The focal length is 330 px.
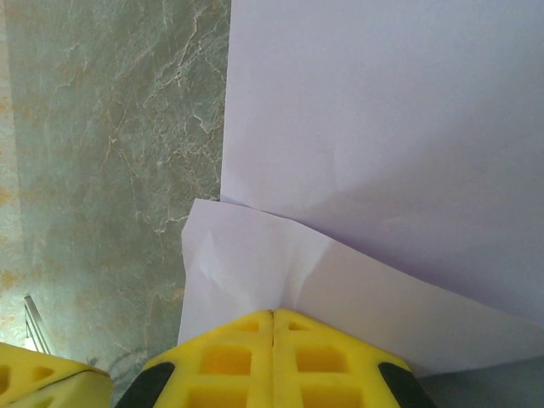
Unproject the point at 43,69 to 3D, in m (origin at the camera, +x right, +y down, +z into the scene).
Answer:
(-0.222, -0.126, 0.315)

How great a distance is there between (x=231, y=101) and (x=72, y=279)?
0.893ft

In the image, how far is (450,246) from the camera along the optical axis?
0.062m

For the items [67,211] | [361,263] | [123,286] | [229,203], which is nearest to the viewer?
[361,263]

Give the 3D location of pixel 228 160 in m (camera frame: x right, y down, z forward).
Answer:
(-0.016, -0.014, 0.111)

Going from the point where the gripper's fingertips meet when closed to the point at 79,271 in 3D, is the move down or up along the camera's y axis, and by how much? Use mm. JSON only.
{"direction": "down", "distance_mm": 23}

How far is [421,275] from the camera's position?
0.067 m

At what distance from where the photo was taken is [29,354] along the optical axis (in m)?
0.110

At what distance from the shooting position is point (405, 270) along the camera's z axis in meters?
0.069

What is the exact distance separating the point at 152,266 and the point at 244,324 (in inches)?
3.83

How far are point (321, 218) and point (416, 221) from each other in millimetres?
24

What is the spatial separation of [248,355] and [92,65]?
0.213 m

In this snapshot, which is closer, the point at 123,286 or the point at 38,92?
the point at 123,286

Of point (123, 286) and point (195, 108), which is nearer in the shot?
point (195, 108)

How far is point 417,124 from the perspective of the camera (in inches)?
2.54

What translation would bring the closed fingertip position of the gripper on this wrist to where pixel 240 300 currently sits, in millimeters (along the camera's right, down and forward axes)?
(-12, -2, 16)

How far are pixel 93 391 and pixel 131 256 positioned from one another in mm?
87

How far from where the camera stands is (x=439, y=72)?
0.200ft

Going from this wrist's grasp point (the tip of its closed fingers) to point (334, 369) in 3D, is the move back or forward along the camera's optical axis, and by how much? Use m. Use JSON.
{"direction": "back", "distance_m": 0.020}

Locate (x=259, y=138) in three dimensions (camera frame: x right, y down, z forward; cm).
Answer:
(-0.5, -1.8, 9.8)

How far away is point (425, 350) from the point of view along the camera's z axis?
0.067 metres

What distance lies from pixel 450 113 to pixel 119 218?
7.14 inches

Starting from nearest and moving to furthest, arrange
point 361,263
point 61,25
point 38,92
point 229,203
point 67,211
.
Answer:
point 361,263 → point 229,203 → point 61,25 → point 67,211 → point 38,92

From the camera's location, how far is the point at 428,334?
0.066 m

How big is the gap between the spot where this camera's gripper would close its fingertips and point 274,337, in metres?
0.019

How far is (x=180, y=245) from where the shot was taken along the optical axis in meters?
0.140

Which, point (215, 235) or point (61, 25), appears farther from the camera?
point (61, 25)
